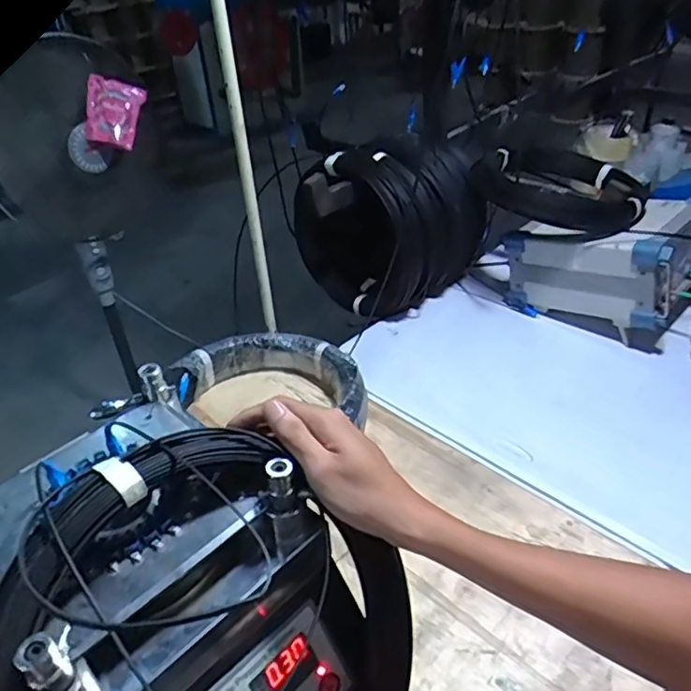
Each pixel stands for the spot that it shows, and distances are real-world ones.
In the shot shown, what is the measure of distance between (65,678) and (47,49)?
1.30 meters

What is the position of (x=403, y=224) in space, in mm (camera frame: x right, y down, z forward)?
(102, -214, 1038)

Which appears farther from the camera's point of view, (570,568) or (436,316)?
(436,316)

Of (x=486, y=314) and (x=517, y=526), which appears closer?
(x=517, y=526)

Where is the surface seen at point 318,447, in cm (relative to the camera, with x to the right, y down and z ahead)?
(-1.9, 7.2, 41.5)

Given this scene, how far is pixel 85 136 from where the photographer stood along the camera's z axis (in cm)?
127.1

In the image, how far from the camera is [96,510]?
365 millimetres

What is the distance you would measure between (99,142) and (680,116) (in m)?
1.43

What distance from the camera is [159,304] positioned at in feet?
7.97

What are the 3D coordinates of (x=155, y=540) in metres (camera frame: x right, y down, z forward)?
(-0.130, 0.133, 0.402)

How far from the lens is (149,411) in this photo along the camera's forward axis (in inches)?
20.40

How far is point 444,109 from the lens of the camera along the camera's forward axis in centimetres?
126.5

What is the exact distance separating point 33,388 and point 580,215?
2077 mm

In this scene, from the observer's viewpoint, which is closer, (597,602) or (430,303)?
(597,602)

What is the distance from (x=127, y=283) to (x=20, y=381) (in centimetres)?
54.9

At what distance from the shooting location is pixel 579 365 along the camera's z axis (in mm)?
1078

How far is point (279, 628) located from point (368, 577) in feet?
0.28

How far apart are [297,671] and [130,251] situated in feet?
7.04

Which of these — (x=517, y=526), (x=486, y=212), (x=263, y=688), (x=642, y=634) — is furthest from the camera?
(x=486, y=212)

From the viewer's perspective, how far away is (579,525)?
0.71 metres

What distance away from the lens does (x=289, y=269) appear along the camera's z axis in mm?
1363

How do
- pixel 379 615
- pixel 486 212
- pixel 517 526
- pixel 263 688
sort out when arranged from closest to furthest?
pixel 263 688 → pixel 379 615 → pixel 517 526 → pixel 486 212

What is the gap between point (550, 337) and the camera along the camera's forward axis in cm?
111.2
